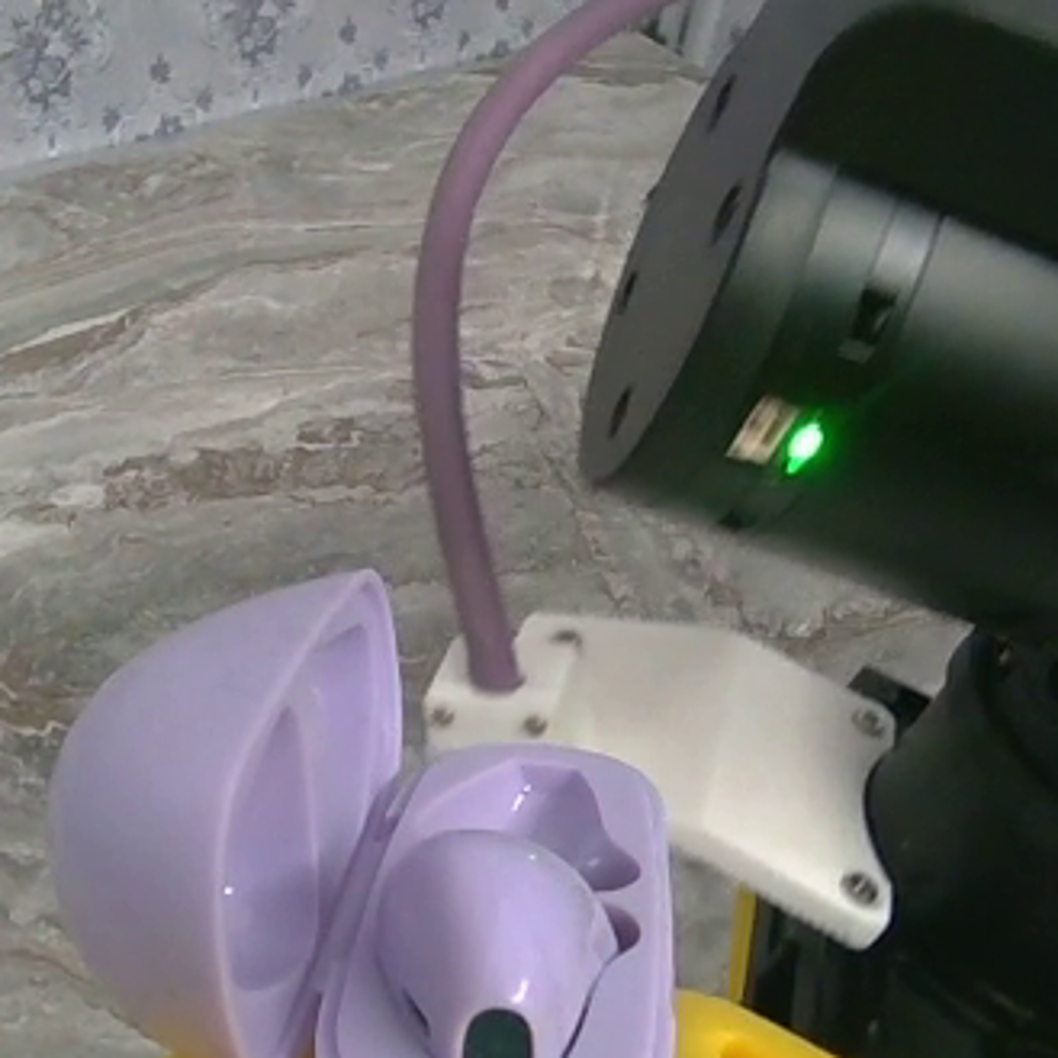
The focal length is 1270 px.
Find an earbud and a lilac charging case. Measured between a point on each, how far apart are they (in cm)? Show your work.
Earbud: pixel (493, 934), depth ≈ 6.7 cm
Lilac charging case: pixel (242, 811), depth ≈ 7.0 cm
Offset in the image plane ≈ 1.5 cm
Depth offset = 7.0 − 6.7 = 0.3 cm
Straight-line distance = √(offset in the image plane² + depth offset²) = √(1.5² + 0.3²) = 1.5 cm
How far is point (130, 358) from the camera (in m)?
0.469
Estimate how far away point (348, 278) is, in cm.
52.8
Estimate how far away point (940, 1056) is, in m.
0.185
